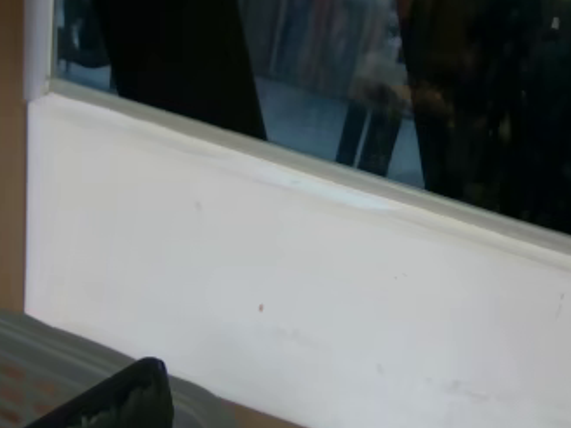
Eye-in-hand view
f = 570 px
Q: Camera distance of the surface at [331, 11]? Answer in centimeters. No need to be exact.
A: 64
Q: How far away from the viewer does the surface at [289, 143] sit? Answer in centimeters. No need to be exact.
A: 71
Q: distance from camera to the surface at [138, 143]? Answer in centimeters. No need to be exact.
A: 74
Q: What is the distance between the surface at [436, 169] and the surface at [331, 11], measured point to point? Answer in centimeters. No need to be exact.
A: 22
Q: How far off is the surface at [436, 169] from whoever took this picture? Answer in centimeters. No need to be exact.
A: 67
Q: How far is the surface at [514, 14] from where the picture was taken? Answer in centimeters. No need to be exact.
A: 57
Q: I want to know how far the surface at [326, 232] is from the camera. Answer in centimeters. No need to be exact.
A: 70
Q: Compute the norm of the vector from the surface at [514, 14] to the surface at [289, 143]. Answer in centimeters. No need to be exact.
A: 31
